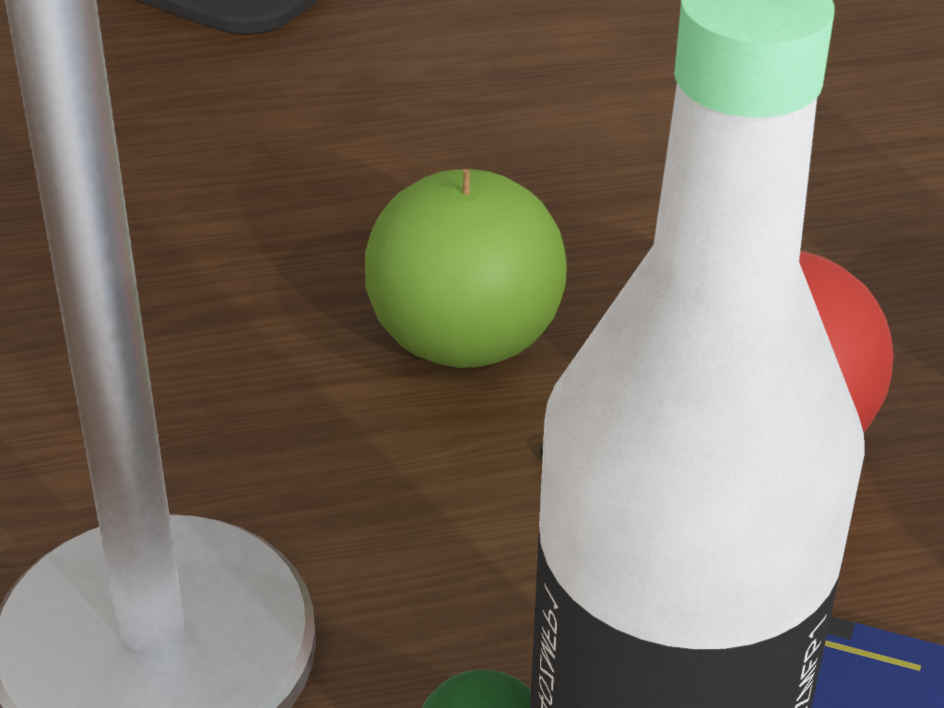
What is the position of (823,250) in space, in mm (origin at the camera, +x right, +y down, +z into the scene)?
(153, -45, 793)

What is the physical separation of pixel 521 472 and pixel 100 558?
0.523 feet

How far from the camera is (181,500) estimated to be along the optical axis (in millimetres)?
675

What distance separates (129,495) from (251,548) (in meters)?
0.091

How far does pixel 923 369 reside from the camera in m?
0.735

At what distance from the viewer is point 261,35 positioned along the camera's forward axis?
0.923 metres

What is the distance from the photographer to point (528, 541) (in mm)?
661

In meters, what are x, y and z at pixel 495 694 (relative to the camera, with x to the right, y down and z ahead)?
(0.007, 0.104, 0.555)

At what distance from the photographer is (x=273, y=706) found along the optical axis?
0.589m

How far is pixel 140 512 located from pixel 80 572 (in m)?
0.080

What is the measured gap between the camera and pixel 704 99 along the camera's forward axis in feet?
1.188

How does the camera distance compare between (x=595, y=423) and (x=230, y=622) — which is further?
(x=230, y=622)

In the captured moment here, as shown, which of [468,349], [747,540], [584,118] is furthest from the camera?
[584,118]

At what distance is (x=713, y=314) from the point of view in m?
0.391

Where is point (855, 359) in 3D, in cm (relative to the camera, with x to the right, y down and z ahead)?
(13.6, 0.2, 64.6)

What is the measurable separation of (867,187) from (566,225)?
14.1cm

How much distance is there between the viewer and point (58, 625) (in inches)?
24.06

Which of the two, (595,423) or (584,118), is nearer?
(595,423)

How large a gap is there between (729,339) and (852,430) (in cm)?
4.9

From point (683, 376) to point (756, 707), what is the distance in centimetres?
10.1

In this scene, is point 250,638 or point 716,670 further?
point 250,638

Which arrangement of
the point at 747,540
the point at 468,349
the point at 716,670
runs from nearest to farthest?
1. the point at 747,540
2. the point at 716,670
3. the point at 468,349

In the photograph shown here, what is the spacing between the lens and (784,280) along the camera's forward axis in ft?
1.287
